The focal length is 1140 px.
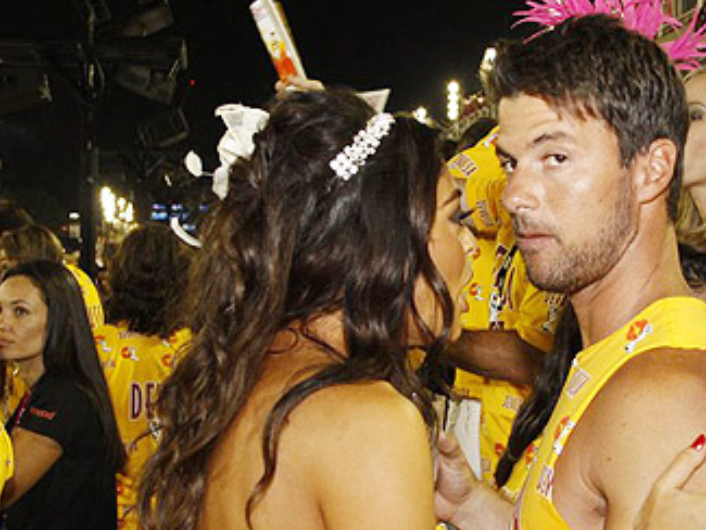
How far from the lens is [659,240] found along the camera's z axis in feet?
7.23

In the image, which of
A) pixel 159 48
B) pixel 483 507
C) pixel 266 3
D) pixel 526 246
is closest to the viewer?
pixel 526 246

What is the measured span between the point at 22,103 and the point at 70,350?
4722 mm

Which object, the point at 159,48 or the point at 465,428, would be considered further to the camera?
the point at 159,48

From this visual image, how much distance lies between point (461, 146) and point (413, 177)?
158 inches

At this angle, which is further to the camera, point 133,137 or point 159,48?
point 133,137

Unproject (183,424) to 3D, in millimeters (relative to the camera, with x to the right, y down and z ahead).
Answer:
(-303, 290, 2119)

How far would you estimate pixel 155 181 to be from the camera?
14234 millimetres

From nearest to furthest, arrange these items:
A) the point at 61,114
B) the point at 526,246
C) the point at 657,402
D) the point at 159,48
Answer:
the point at 657,402 < the point at 526,246 < the point at 159,48 < the point at 61,114

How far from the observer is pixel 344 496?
1790mm

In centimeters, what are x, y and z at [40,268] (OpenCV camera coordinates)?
(-132, 2, 509)

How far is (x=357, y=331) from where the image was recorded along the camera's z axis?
208 centimetres

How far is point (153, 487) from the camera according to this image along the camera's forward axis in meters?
2.17

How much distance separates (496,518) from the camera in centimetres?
270

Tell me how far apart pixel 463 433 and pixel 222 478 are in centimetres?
363

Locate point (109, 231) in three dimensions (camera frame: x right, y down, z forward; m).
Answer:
(-7.41, -1.02, 36.62)

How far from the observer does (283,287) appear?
210cm

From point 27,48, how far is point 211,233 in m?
7.24

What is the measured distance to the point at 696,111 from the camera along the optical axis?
3.80 meters

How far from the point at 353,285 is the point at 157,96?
7.36 meters

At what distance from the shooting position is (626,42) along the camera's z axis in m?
2.20

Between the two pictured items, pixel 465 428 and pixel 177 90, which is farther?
pixel 177 90

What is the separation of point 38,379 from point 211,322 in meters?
3.01
